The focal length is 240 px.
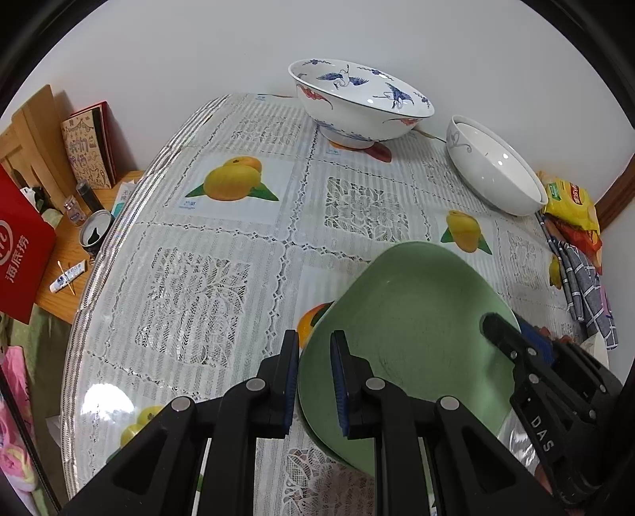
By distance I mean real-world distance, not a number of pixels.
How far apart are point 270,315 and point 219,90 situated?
15.64 inches

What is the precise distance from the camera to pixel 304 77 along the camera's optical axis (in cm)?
23.8

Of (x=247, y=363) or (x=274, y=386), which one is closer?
(x=274, y=386)

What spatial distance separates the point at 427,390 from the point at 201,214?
22.5 centimetres

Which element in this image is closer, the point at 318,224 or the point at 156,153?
the point at 318,224

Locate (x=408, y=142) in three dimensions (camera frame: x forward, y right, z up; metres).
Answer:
(0.314, 0.146, 0.204)

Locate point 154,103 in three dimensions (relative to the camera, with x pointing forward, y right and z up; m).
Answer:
(0.308, -0.311, 0.336)

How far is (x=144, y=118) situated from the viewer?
33.0 centimetres

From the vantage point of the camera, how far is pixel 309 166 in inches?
9.42

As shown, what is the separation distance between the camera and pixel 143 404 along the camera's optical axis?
120mm

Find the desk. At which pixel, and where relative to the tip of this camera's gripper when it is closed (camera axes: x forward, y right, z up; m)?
(222, 254), offset (0.048, -0.070, 0.051)

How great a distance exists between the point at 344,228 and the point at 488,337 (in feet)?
0.49

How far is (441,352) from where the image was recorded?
15.2 cm

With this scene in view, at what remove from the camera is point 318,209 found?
21.3 cm

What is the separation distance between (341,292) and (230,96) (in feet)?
1.20

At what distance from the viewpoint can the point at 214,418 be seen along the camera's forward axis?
66 mm

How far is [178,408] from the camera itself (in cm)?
6.2

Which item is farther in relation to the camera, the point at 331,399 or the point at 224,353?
the point at 224,353
